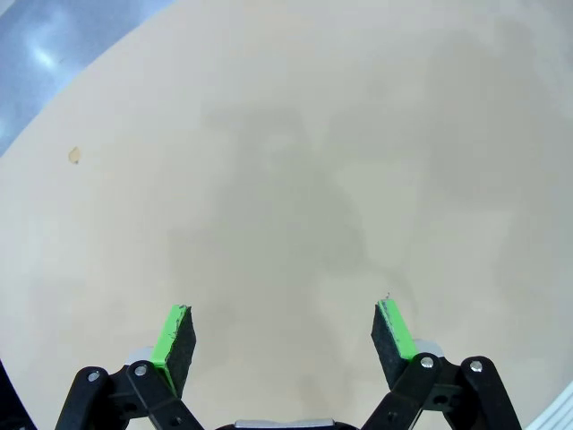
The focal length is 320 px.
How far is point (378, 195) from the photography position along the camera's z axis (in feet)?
0.84

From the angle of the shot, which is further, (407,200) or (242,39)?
(242,39)

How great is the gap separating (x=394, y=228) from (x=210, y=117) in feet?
0.61

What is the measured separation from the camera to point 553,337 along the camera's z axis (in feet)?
0.73

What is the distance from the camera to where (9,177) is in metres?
0.30

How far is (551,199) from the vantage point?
0.786 feet

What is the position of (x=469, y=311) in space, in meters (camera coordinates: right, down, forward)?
(0.155, 0.077, 0.237)

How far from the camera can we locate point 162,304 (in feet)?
0.86

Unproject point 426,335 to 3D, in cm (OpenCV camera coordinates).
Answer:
(11.6, 9.5, 23.9)

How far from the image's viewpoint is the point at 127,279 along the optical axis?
0.875ft

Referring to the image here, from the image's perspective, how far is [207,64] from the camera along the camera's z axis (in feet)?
0.94

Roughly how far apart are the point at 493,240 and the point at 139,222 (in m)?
0.31

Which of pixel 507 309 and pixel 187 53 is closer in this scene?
pixel 507 309

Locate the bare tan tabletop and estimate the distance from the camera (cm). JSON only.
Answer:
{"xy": [286, 161], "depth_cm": 26.6}

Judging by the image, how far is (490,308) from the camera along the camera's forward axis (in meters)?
0.23

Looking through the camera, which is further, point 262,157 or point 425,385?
point 262,157

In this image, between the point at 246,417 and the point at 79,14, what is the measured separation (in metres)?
1.93

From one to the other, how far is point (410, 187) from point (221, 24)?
247 mm
